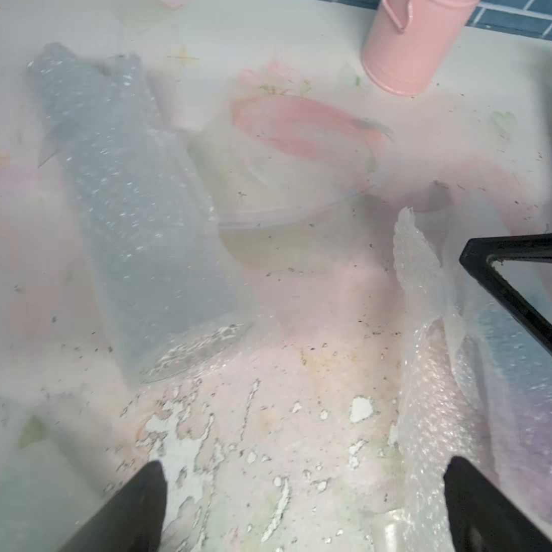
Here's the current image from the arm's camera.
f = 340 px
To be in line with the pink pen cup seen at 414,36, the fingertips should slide 4.3 in to the right.
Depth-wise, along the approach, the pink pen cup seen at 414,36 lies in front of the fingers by 13.4 in.
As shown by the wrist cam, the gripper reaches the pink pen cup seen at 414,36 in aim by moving up.
